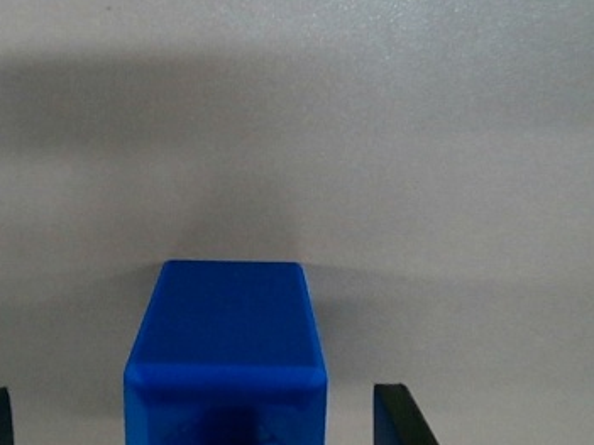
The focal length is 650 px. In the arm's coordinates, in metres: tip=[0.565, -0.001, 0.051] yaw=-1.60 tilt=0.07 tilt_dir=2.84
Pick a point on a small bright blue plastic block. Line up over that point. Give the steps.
Small bright blue plastic block: pixel (225, 368)
Going straight down, the gripper lands at: (198, 385)
Offset right in the picture: about 0.007 m
Offset up in the picture: about 0.009 m
Picture right, in the arm's axes = (cos(yaw), sin(yaw)) = (cos(-1.60), sin(-1.60)) = (-0.029, -1.000)
Picture up, in the arm's axes = (-sin(yaw), cos(yaw)) = (1.000, -0.029)
Move = offset right * picture right + offset up * picture up = 0.007 * (-0.029, -1.000) + 0.009 * (1.000, -0.029) = (0.009, -0.007) m
New position = tip + move = (0.565, -0.001) + (0.009, -0.007) = (0.574, -0.008) m
Distance to move = sqrt(0.009^2 + (-0.007)^2) = 0.011 m
Lined up already (within 0.02 m)? 0.011 < 0.02, so yes
